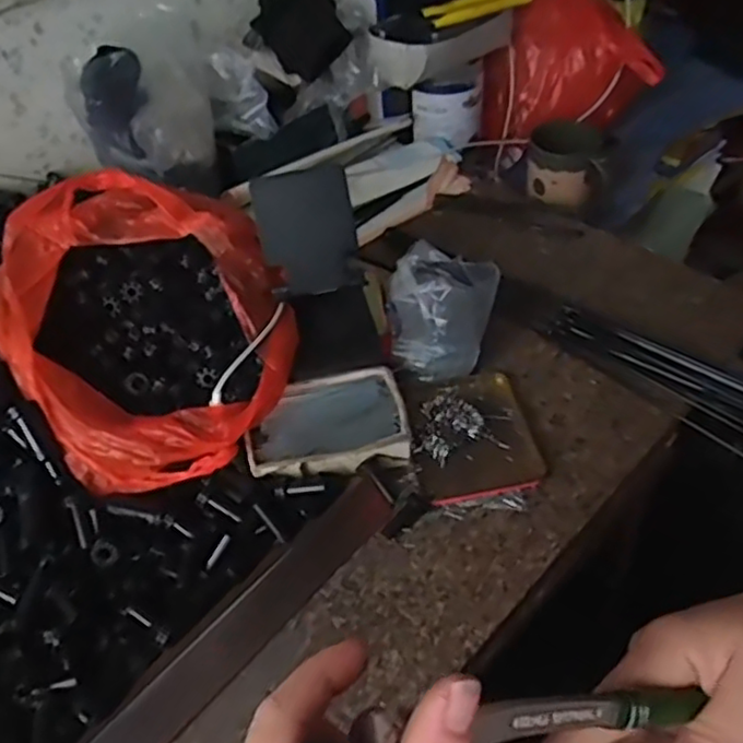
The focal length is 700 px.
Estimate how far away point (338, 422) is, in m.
0.562
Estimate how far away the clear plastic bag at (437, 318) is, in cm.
63.9
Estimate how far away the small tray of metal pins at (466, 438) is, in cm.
58.2
